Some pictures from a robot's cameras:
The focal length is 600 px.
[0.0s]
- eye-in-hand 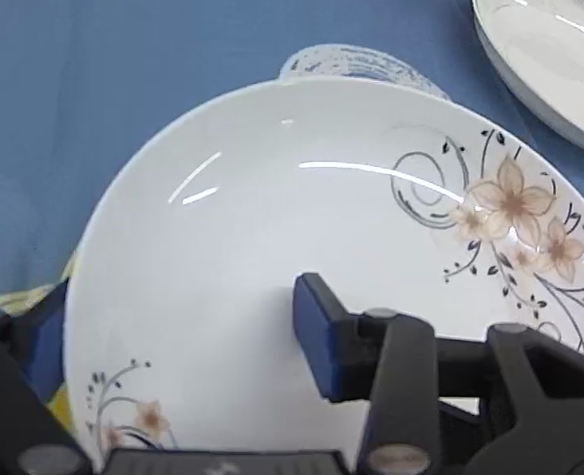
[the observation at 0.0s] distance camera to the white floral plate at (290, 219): 7.2 in
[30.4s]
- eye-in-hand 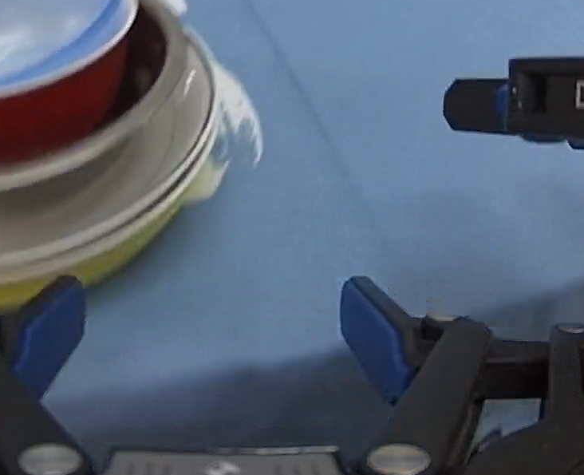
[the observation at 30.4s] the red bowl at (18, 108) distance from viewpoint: 6.9 in
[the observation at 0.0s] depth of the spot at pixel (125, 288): 5.6 in
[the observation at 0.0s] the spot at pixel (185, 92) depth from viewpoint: 10.6 in
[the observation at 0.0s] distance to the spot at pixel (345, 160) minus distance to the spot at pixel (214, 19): -4.3 in
